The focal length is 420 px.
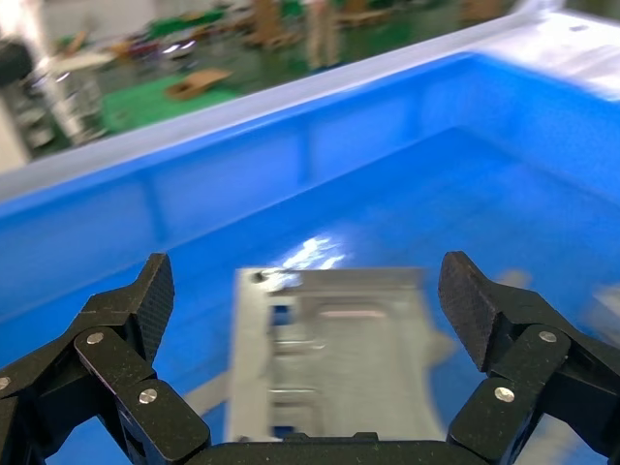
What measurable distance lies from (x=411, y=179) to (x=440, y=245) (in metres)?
0.09

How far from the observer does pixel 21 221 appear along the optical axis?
0.27 m

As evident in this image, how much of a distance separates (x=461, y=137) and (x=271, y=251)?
0.26 meters

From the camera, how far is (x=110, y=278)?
0.32m

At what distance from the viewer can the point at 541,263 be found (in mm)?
337

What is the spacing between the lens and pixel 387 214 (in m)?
0.38

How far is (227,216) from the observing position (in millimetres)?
364

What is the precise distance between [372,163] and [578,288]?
0.689ft

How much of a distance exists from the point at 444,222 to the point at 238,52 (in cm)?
367.0

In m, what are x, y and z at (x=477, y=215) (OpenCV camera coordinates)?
(0.144, -0.015, 0.380)

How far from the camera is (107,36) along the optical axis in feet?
10.82

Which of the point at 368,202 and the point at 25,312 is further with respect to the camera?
the point at 368,202

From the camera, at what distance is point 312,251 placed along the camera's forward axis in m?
0.35

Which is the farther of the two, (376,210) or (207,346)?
(376,210)

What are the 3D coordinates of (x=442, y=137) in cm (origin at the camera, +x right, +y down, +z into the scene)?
(14.3, -10.4, 47.6)

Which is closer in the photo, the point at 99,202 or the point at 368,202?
the point at 99,202

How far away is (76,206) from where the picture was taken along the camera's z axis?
11.11 inches

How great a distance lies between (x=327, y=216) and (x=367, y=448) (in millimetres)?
310

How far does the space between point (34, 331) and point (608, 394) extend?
12.72 inches

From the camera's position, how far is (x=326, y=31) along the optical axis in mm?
3323

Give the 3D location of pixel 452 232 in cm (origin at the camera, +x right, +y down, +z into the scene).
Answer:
(11.8, 0.0, 36.3)
